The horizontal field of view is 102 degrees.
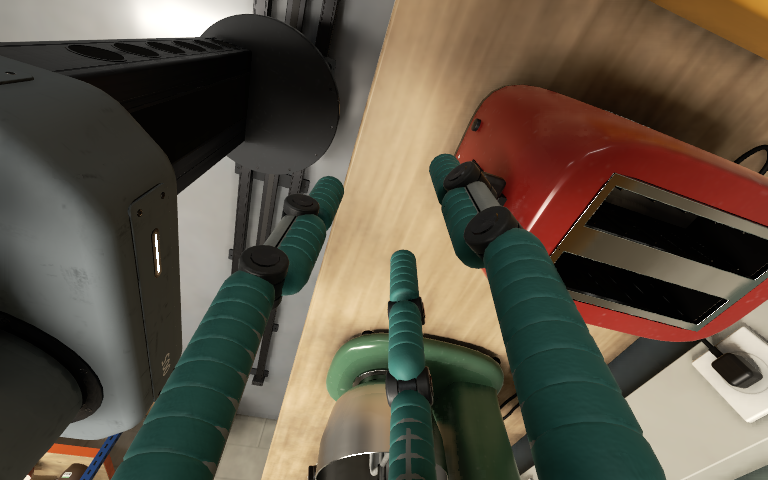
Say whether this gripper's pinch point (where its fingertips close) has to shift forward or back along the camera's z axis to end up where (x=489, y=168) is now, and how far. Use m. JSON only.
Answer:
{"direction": "forward", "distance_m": 0.117}

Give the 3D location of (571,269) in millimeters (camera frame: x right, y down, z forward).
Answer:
(176, 28, 294)

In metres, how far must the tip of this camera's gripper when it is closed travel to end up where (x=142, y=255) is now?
0.16

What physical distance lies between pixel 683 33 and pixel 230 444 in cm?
281.5

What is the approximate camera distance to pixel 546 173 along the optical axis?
216mm

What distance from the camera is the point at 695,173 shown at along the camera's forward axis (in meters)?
0.20

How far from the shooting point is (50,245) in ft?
0.54

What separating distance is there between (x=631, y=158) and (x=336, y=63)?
1094 millimetres

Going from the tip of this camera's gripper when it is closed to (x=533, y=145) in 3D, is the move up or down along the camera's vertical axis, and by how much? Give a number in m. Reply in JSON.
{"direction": "up", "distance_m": 0.059}

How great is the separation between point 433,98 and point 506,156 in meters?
0.14

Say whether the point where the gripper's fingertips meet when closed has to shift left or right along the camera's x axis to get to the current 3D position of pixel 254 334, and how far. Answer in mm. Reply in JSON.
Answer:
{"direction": "left", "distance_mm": 37}

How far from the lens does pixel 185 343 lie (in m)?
1.89

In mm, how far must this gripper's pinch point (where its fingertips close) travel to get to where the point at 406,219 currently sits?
275

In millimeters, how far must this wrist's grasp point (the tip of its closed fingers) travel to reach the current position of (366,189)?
255

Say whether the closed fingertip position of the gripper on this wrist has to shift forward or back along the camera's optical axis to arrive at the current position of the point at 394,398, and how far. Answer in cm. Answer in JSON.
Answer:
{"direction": "back", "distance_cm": 4.2}

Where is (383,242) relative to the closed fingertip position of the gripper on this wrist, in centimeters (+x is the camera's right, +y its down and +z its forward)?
(-0.5, 1.5, 29.4)

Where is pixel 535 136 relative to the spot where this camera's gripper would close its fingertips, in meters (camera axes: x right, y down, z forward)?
(0.110, -0.067, 0.068)

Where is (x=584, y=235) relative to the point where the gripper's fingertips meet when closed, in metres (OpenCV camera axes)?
(0.142, 0.008, 0.062)

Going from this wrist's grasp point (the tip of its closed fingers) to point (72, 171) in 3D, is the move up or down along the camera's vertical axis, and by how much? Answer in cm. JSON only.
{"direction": "up", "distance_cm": 2.2}

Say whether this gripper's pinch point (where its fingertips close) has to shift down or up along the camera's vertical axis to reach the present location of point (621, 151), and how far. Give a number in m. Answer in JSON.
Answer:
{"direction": "up", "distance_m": 0.044}
